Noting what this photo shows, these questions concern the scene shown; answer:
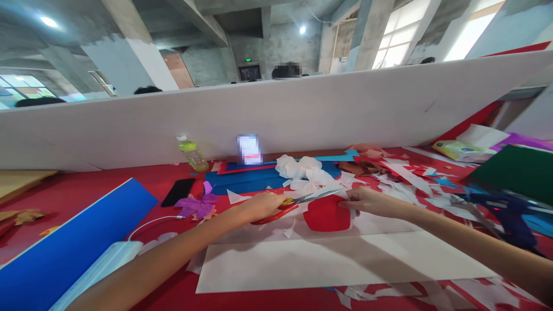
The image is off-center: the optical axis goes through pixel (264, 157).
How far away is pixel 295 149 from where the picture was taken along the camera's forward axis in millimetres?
572

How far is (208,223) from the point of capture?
228 millimetres

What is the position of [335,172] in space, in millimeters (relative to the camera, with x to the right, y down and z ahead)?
(259, 72, 492)

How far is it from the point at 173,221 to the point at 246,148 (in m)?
0.388

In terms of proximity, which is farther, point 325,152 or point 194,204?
point 325,152

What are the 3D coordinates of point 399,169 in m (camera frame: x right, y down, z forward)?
(0.459, 0.055, 0.456)

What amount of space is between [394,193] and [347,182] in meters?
0.121

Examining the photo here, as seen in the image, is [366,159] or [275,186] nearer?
[275,186]

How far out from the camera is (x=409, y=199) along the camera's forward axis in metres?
0.377

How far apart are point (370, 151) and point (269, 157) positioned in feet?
1.338

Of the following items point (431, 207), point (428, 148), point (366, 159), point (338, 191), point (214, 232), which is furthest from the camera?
point (428, 148)

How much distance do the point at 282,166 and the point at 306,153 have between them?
13.2 cm

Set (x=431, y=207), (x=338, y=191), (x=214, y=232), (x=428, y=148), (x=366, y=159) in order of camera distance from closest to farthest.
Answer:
(x=214, y=232) → (x=338, y=191) → (x=431, y=207) → (x=366, y=159) → (x=428, y=148)

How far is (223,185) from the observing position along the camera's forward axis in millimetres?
503

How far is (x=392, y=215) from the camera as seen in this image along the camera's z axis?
217 mm

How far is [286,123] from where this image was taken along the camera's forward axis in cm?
53.9

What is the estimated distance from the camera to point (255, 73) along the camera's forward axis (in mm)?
5088

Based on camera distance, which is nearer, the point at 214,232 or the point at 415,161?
the point at 214,232

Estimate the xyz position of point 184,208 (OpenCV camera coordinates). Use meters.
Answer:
(-0.245, 0.213, 0.422)

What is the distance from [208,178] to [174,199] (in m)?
0.137

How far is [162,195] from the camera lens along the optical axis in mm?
498

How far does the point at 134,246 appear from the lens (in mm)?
318

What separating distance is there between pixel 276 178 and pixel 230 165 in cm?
20.9
